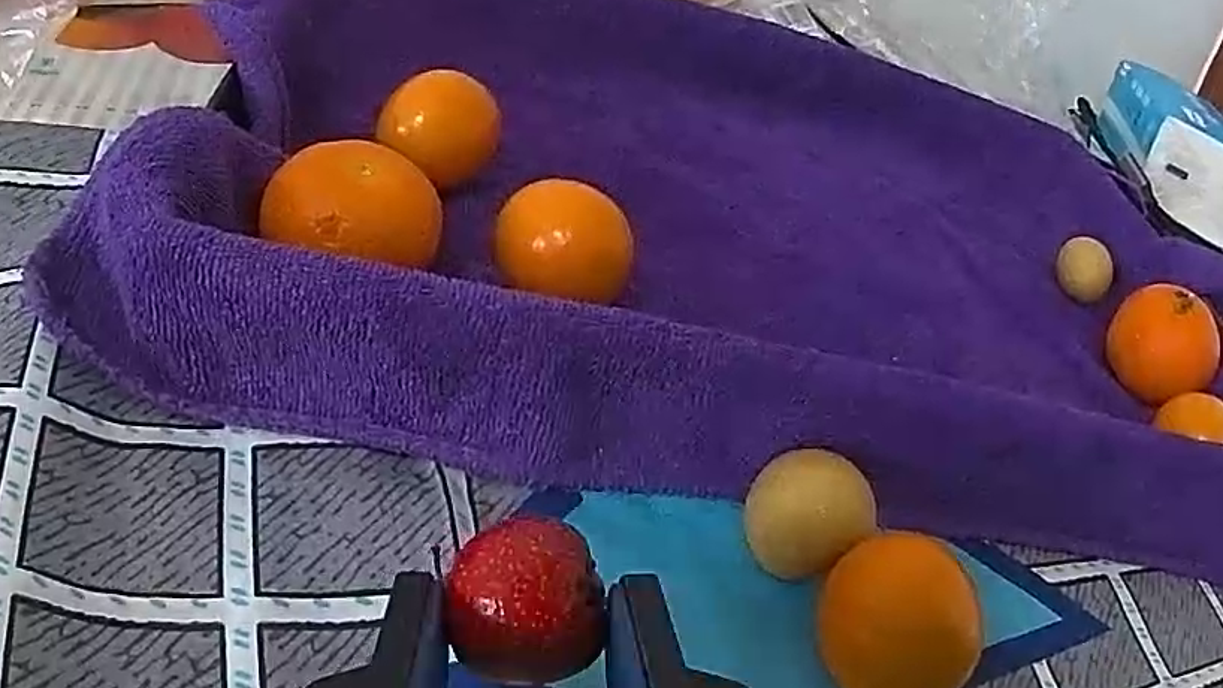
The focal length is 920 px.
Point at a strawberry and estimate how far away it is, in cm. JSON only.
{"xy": [525, 600], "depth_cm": 11.2}
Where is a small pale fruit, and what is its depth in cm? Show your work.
Location: (808, 506)
Edge pixels: (752, 553), (855, 468)
Size in the image = √((855 - 752)² + (553 - 468)²) = 134 px
Real size ≈ 2.6 cm
Distance = focal length · real size / size in the image = 920 · 2.6 / 134 = 17.9 cm
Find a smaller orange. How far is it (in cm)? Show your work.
Location: (567, 243)
Edge pixels: (495, 224), (633, 252)
Size in the image = √((633 - 495)² + (252 - 224)²) = 141 px
Real size ≈ 3.2 cm
Distance = focal length · real size / size in the image = 920 · 3.2 / 141 = 20.9 cm
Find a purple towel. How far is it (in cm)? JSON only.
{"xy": [849, 229], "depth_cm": 29.0}
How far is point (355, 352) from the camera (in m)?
0.166
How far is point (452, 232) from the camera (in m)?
0.230
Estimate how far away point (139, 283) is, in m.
0.162
